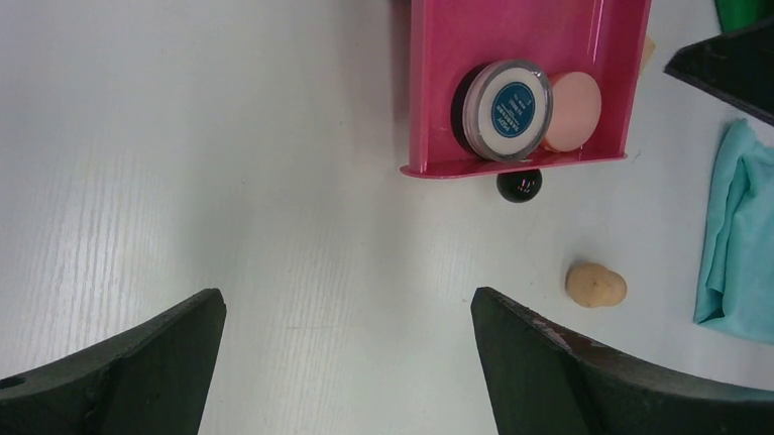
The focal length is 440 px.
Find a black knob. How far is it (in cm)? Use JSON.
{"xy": [520, 184], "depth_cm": 29.5}
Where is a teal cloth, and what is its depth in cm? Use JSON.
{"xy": [737, 272], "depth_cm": 44.6}
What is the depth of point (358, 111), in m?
0.313
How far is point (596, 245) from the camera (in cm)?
40.3
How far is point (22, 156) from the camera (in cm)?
24.3
